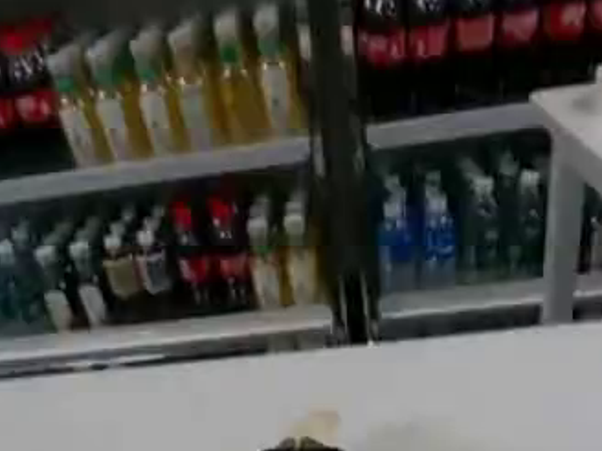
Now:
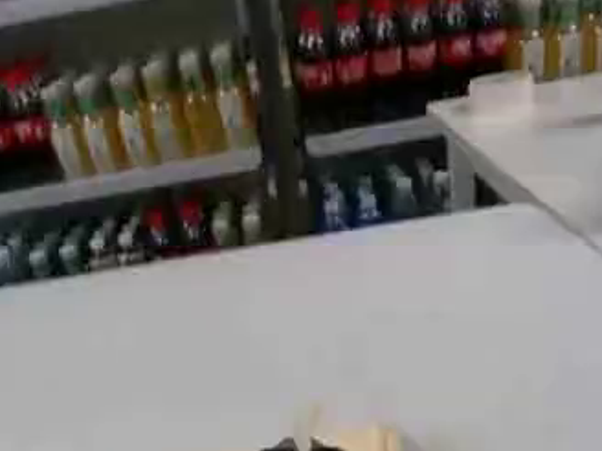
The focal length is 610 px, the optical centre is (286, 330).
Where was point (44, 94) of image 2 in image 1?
[52, 62]
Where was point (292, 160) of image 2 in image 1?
[350, 153]
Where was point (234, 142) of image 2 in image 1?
[279, 127]
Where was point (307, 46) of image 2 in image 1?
[375, 10]
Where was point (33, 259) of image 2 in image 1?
[41, 256]
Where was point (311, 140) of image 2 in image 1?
[373, 128]
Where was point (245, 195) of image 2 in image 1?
[288, 189]
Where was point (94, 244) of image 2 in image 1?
[110, 243]
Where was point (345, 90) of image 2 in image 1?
[420, 68]
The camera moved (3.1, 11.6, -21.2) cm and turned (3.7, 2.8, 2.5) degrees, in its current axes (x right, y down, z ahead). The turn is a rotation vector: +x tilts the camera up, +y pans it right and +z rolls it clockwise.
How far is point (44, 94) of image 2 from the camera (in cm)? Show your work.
Same point in image 1: (52, 62)
Lens distortion: small
Corrected for the turn = (52, 62) rotated by (-3.7, -2.8, -2.5) degrees = (13, 114)
Parallax in x = 13 - 44 = -31 px
Pixels from centre = 13 - 286 = -273 px
Depth = (focal length * move right - pixels from centre * move ahead) / parallax = (610 * 3.1 - (-273) * (-21.2)) / (-31) = (1891 - 5787.6) / (-31) = -3896.6 / (-31) = 125.7 cm
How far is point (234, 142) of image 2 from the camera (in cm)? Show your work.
Same point in image 1: (279, 127)
Lens distortion: small
Corrected for the turn = (279, 127) rotated by (-3.7, -2.8, -2.5) degrees = (242, 171)
Parallax in y = 171 - 142 = 29 px
Pixels from centre = 171 - 330 = -159 px
Depth = (focal length * move down - pixels from centre * move ahead) / parallax = (610 * 11.6 - (-159) * (-21.2)) / 29 = (7076 - 3370.8) / 29 = 3705.2 / 29 = 127.8 cm
